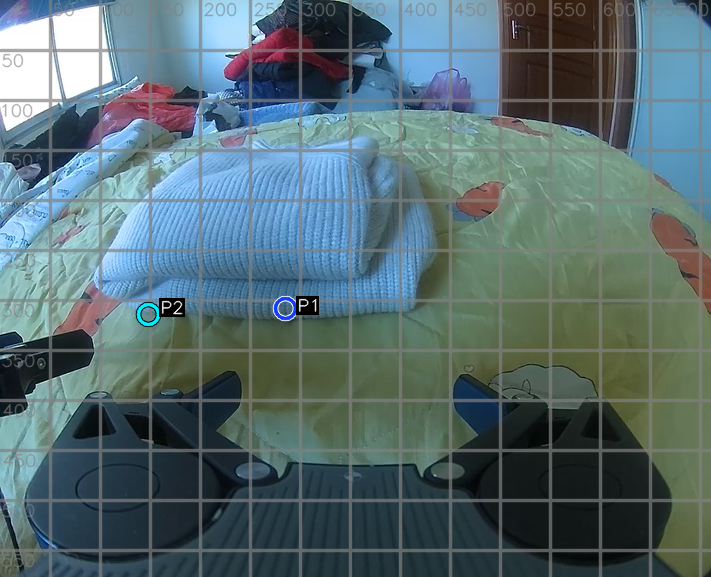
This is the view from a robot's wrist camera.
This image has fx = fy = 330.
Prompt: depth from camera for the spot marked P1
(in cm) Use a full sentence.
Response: From where the picture was taken, the spot marked P1 is about 19.5 cm away.

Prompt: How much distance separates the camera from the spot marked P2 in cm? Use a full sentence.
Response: Seen from the camera, the spot marked P2 lies at a depth of 21.8 cm.

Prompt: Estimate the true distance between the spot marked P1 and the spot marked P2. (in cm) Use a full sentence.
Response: The Euclidean distance from the spot marked P1 to the spot marked P2 measures 11.9 cm.

